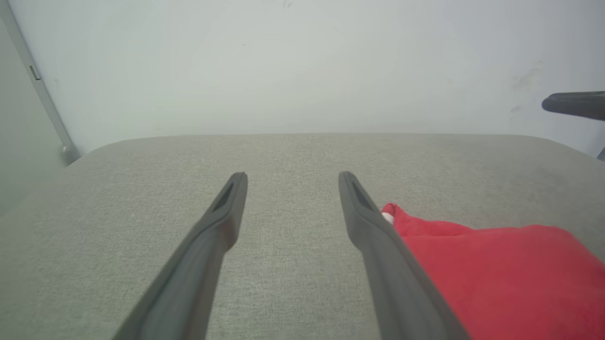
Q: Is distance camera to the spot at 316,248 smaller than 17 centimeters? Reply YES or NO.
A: NO
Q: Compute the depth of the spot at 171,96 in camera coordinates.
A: Maybe 63.2 centimeters.
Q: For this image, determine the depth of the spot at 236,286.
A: The depth is 20.3 centimeters.
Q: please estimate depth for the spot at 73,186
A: I'd estimate 32.1 centimeters.
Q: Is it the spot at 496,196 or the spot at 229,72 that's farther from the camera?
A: I'd go with the spot at 229,72.
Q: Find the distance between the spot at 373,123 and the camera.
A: Approximately 71.1 centimeters.
